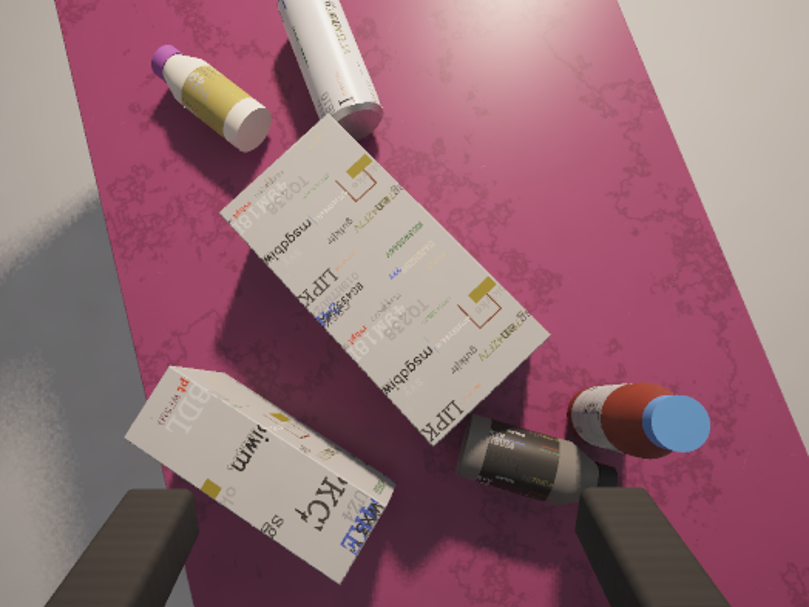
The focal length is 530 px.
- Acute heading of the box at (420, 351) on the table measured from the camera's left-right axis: 47 degrees
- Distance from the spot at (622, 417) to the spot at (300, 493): 21 centimetres
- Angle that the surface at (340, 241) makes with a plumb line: 90 degrees
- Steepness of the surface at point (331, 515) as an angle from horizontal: 0 degrees
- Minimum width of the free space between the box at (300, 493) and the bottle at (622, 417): 15 centimetres
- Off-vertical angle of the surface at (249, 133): 0 degrees
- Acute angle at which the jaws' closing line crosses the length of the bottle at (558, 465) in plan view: 16 degrees
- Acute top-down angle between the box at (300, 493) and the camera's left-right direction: 31 degrees
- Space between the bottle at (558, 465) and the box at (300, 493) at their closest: 5 centimetres
